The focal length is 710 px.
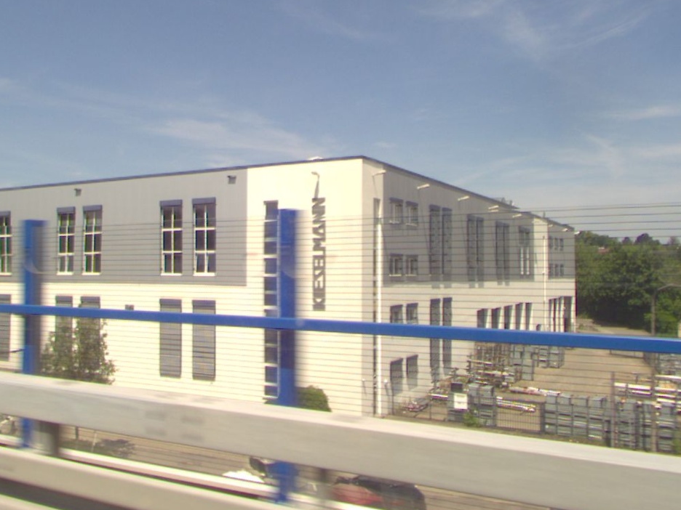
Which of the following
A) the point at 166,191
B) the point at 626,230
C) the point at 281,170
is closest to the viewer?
the point at 626,230

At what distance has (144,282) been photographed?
172 ft

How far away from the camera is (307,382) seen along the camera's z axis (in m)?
46.4

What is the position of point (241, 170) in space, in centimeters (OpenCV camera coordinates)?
(-684, -561, 4884)

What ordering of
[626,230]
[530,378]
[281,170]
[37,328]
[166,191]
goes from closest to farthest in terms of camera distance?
[626,230], [37,328], [281,170], [166,191], [530,378]

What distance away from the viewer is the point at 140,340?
52.6 m

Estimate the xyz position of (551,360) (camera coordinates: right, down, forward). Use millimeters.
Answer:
(21076, 10315, 75883)

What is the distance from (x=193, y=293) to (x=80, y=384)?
16387 mm

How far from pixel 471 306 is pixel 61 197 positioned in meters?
36.9

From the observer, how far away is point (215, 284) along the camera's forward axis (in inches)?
1956

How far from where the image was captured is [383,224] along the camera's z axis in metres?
47.8

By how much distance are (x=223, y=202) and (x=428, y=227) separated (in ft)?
53.3

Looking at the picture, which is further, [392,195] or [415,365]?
[415,365]

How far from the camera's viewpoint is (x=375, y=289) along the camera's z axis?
4652cm

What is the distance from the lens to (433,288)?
5682 cm

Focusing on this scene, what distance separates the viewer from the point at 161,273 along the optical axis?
51823mm

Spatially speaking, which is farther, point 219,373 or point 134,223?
point 134,223

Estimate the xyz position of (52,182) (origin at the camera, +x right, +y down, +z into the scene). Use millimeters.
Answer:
(-24153, -5840, 57367)

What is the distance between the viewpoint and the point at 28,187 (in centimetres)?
5844

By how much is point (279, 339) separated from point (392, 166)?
152ft

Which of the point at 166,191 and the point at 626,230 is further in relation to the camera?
the point at 166,191

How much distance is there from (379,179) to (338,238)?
4.90 meters

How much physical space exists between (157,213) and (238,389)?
1392cm
